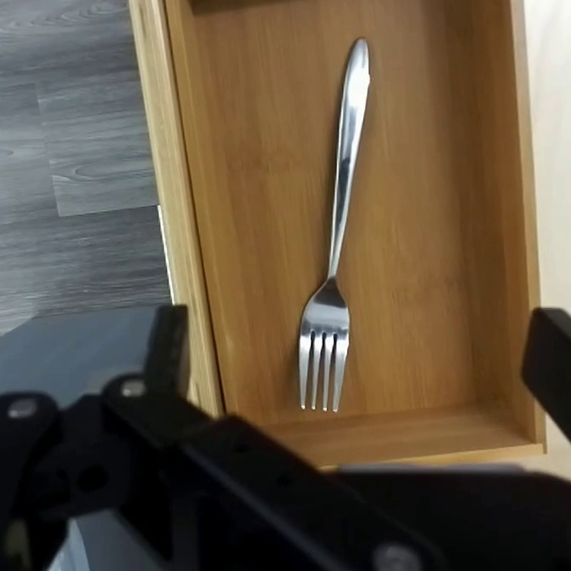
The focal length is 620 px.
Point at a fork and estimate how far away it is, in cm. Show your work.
Position in the image: (324, 325)
Edge pixels: (321, 372), (347, 63)
Apparent size = sqrt((347 - 321)^2 + (372 - 63)^2) = 310 px
True size: about 17.0 cm
Distance = focal length * true size / apparent size = 620 * 17.0 / 310 = 34.0 cm
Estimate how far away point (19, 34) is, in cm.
104.9
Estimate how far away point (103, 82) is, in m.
1.057
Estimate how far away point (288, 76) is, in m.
0.330
